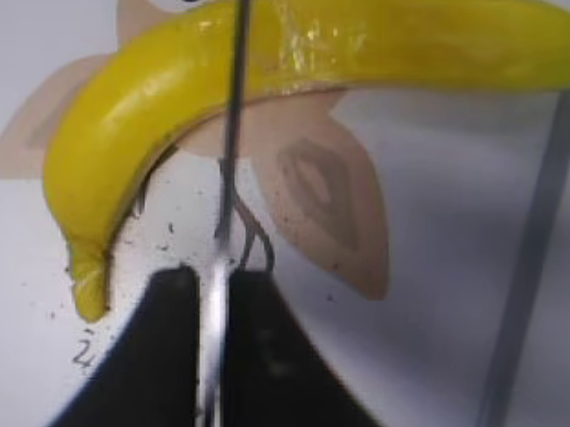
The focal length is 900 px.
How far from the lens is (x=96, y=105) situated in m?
0.27

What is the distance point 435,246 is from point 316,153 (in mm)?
47

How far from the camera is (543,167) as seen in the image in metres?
0.29

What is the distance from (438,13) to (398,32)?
0.01 metres

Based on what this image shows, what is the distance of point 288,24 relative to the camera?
26.3 cm

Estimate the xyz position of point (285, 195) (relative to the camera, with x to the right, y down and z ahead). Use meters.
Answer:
(0.000, -0.006, 0.291)

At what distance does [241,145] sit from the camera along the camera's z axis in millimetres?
291

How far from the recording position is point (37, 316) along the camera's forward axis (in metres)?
0.29

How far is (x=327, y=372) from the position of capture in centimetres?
9.5

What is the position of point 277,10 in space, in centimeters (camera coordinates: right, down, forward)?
(-0.2, -6.1, 26.5)

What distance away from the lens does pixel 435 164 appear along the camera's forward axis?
0.949ft

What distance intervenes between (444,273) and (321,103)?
6.5 cm

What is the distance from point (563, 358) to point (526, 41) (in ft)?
0.33

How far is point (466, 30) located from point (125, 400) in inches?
7.84

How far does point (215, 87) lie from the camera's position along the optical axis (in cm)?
26.3

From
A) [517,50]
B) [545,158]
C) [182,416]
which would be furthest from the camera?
[545,158]

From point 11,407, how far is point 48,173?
3.25 inches

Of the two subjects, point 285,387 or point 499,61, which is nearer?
point 285,387

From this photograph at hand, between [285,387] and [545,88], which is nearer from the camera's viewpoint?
[285,387]

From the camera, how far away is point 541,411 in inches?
11.64

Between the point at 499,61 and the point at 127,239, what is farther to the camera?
the point at 127,239

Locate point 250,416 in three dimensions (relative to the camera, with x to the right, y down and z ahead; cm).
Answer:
(-0.3, 1.9, 8.8)

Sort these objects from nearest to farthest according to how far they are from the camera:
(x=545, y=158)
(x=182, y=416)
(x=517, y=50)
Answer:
(x=182, y=416)
(x=517, y=50)
(x=545, y=158)
